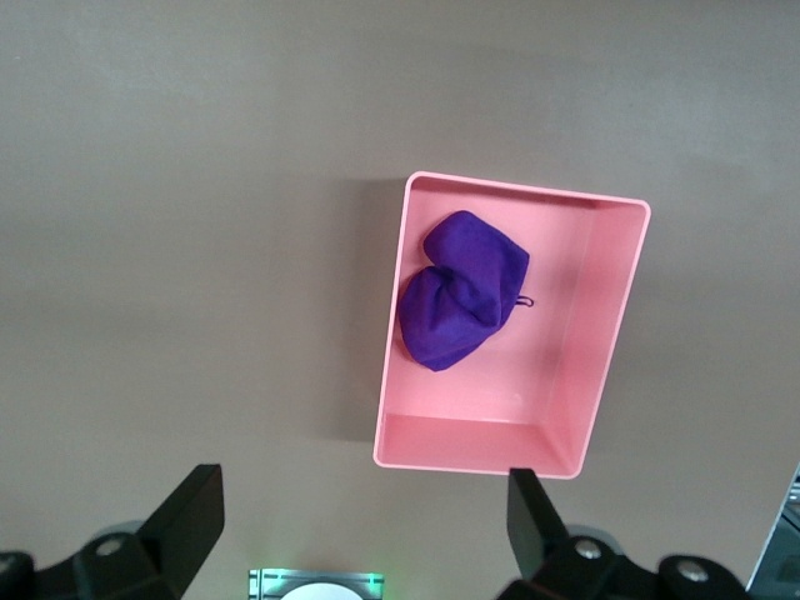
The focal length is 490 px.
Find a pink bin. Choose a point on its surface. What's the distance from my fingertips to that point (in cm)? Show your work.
Where the fingertips would meet: at (371, 478), depth ≈ 16.4 cm
Pink bin: at (518, 403), depth ≈ 63.6 cm
Forward = object depth - fingertip depth = 63.6 - 16.4 = 47.2 cm
Right of the fingertips ≈ 16.2 cm
Down from the fingertips ≈ 7.3 cm
Total distance = sqrt(forward^2 + right^2 + down^2) = sqrt(47.2^2 + 16.2^2 + 7.3^2) = 50.4 cm
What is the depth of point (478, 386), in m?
0.63
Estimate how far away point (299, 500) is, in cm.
66.6
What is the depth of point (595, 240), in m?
0.56
